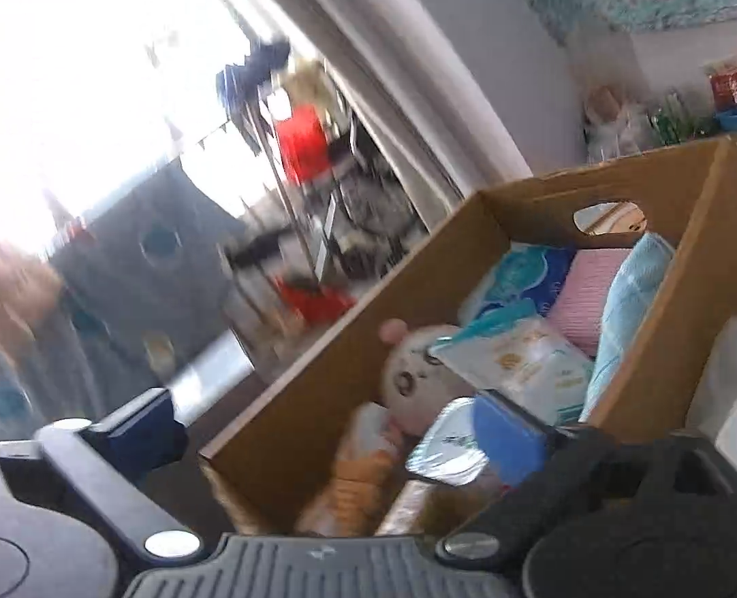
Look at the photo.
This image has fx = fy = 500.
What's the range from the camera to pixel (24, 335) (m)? 1.6
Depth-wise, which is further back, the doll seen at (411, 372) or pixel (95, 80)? pixel (95, 80)
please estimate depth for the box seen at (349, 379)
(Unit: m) 0.5
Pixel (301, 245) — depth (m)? 2.3
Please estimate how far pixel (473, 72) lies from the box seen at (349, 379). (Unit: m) 1.3
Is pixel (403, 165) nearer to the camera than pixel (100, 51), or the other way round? pixel (403, 165)
